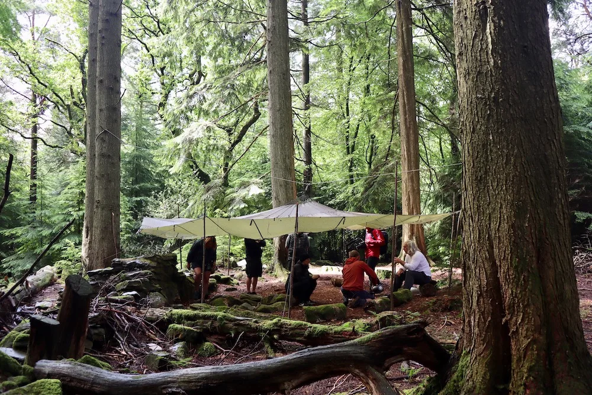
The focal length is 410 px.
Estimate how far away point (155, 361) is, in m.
3.326
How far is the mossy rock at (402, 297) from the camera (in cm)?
586.7
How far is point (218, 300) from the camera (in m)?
6.062
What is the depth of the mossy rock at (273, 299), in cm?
638.7
